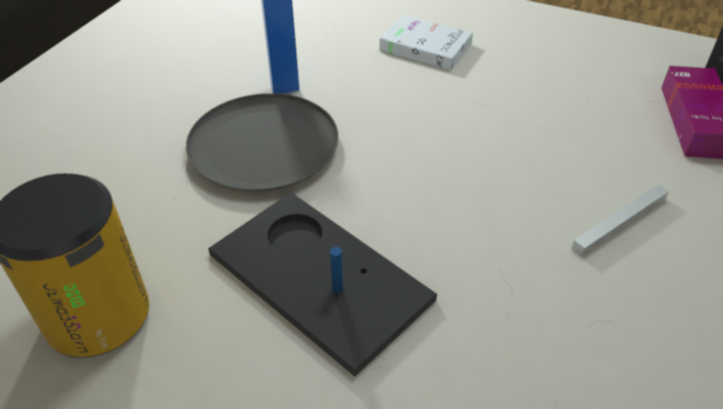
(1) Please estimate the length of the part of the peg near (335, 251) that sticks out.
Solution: 4 centimeters
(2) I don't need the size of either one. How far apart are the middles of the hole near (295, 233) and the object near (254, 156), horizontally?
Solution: 12 centimeters
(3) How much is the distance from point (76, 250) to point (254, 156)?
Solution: 24 centimeters
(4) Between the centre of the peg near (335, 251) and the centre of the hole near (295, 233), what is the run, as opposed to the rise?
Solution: 7 centimeters
